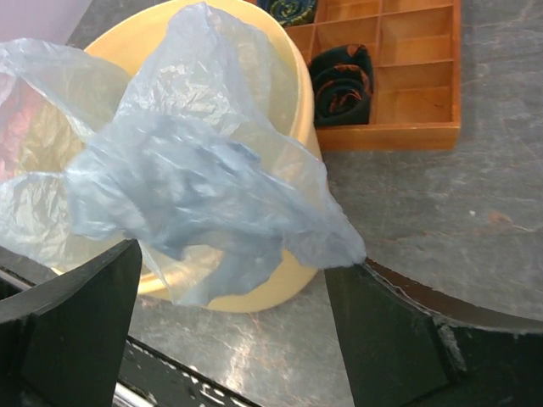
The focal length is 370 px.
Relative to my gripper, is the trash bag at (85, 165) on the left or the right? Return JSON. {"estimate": "left"}
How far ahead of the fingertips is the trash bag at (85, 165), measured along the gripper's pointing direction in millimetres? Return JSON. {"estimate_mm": 19}
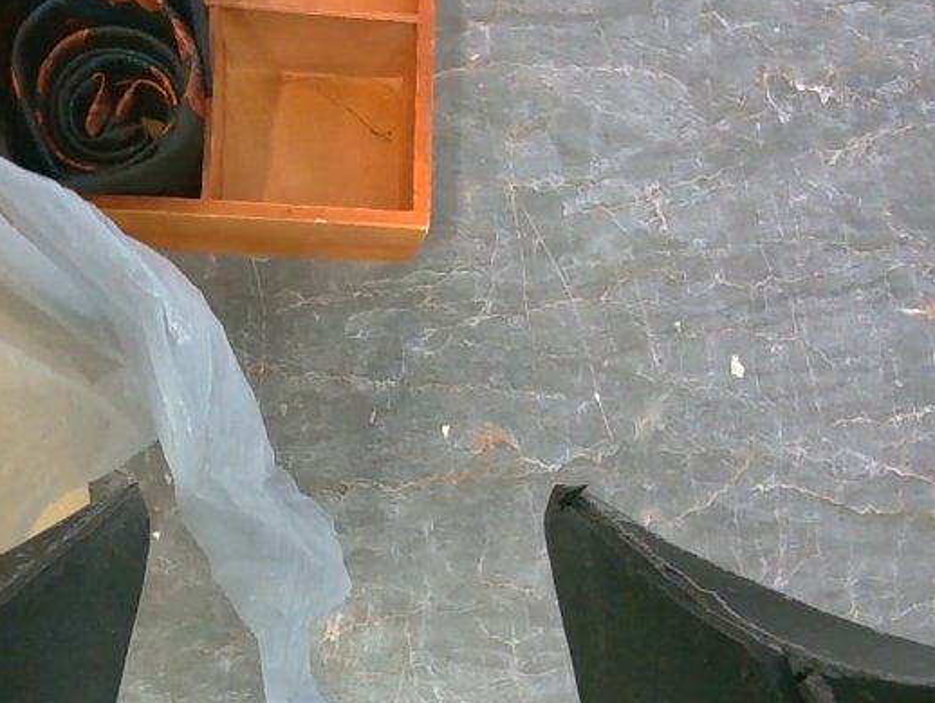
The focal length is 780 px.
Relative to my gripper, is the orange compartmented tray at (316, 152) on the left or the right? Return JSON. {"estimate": "left"}
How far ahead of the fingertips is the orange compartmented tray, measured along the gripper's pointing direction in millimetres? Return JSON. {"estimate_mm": 235}
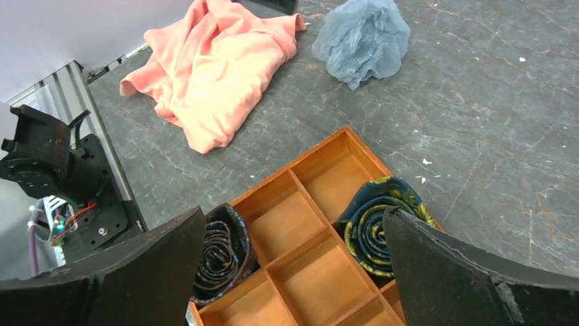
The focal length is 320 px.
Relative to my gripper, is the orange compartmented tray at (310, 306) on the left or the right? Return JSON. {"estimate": "right"}
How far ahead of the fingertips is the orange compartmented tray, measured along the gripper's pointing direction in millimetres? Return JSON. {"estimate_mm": 30}
